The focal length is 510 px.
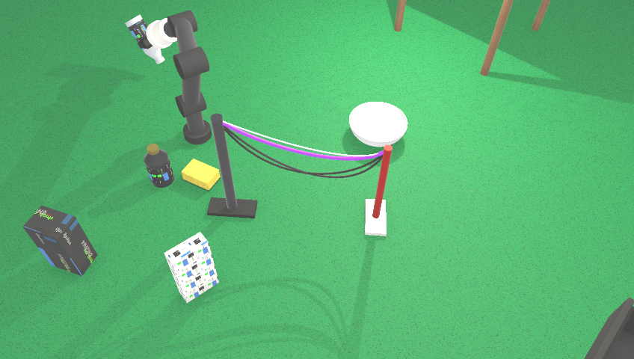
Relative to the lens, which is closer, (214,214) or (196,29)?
(214,214)

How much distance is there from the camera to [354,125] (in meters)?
1.588

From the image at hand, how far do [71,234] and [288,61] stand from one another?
96.6 cm

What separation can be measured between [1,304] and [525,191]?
4.563 feet

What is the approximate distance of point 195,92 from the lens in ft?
4.519

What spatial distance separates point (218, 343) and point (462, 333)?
561mm

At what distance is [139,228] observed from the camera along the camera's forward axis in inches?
53.40

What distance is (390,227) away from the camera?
4.506 feet

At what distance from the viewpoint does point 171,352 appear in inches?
45.08

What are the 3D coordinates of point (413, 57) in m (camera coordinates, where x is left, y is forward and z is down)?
(-0.351, 1.852, -0.440)

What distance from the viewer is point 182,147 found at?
1.547 m

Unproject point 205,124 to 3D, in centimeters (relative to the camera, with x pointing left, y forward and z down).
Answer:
(33.9, 156.3, -16.8)

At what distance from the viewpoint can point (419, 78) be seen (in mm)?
1780

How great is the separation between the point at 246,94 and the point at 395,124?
0.507m

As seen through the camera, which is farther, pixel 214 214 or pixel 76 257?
pixel 214 214

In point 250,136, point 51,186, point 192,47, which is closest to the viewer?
point 250,136

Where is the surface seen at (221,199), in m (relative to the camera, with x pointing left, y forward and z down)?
(0.262, 1.405, 0.054)

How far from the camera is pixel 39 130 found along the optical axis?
1582 millimetres

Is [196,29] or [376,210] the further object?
[196,29]

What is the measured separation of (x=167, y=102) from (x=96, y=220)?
48.5 centimetres

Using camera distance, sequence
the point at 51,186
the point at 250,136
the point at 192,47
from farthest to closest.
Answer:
1. the point at 51,186
2. the point at 192,47
3. the point at 250,136

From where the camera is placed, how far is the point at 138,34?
5.383ft

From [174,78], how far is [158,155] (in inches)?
18.86
